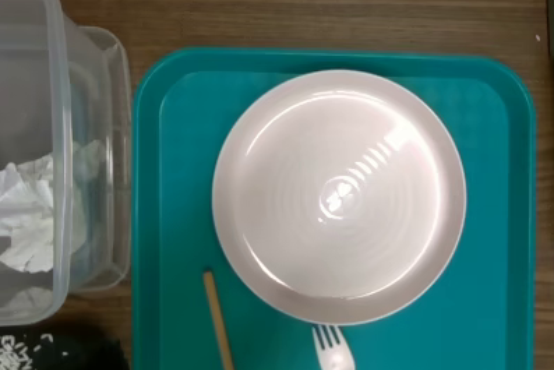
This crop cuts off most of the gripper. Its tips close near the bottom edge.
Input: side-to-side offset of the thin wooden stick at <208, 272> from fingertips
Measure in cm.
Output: 10.2 cm left
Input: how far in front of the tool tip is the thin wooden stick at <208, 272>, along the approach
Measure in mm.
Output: 211 mm
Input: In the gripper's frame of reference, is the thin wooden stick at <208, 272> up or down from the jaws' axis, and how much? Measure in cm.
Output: 12.5 cm down
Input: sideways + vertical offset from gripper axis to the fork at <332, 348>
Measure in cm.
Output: 0.9 cm left; 18.1 cm down
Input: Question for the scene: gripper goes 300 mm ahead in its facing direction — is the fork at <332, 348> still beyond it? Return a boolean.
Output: False
